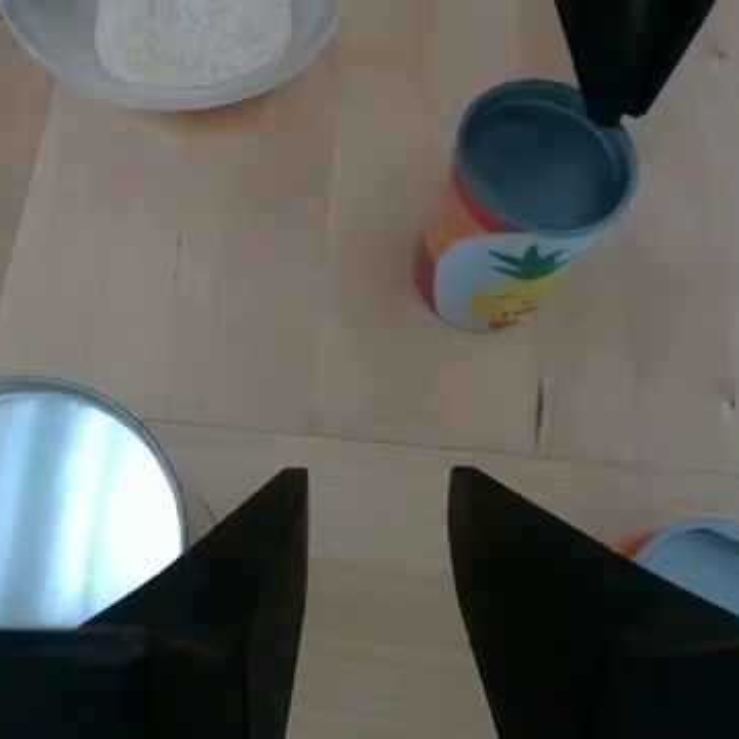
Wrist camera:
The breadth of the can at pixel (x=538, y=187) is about 6 cm.
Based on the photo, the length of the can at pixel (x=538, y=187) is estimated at 10 cm.
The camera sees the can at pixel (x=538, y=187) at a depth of 23 cm.
